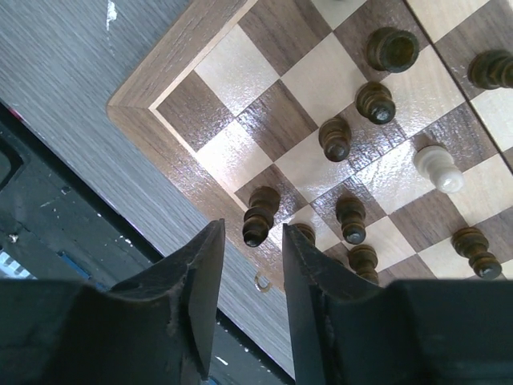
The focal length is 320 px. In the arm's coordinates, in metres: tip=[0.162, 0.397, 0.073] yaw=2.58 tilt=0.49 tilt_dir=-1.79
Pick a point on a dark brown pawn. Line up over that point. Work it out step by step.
Dark brown pawn: at (470, 245)
Spot straight below the gripper: (251, 230)
Offset right in the image ≈ 0.108 m
Offset up in the image ≈ -0.010 m
Image right, in the arm's axes = (cos(yaw), sin(yaw)) = (cos(2.58), sin(2.58)) = (-0.846, 0.533)
Image up, in the arm's axes = (-sin(yaw), cos(yaw)) = (-0.533, -0.846)
Move = offset right * image right + offset up * image up = 0.108 * (-0.846, 0.533) + (-0.010) * (-0.533, -0.846) = (-0.086, 0.066) m
Goal = tip + move = (0.162, 0.397) + (-0.086, 0.066) = (0.076, 0.463) m
Length of the move = sqrt((-0.086)^2 + 0.066^2) = 0.108 m
Lined up already (within 0.02 m)? 0.108 >= 0.02, so no
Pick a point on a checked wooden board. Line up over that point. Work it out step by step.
Checked wooden board: at (225, 106)
Spot straight below the gripper: (251, 230)
Offset right in the image ≈ -0.020 m
Offset up in the image ≈ 0.052 m
Image right, in the arm's axes = (cos(yaw), sin(yaw)) = (cos(2.58), sin(2.58)) = (-0.846, 0.533)
Image up, in the arm's axes = (-sin(yaw), cos(yaw)) = (-0.533, -0.846)
Move = offset right * image right + offset up * image up = -0.020 * (-0.846, 0.533) + 0.052 * (-0.533, -0.846) = (-0.011, -0.055) m
Goal = tip + move = (0.162, 0.397) + (-0.011, -0.055) = (0.151, 0.342) m
Length of the move = sqrt((-0.011)^2 + (-0.055)^2) = 0.056 m
Lined up already (within 0.02 m)? 0.056 >= 0.02, so no
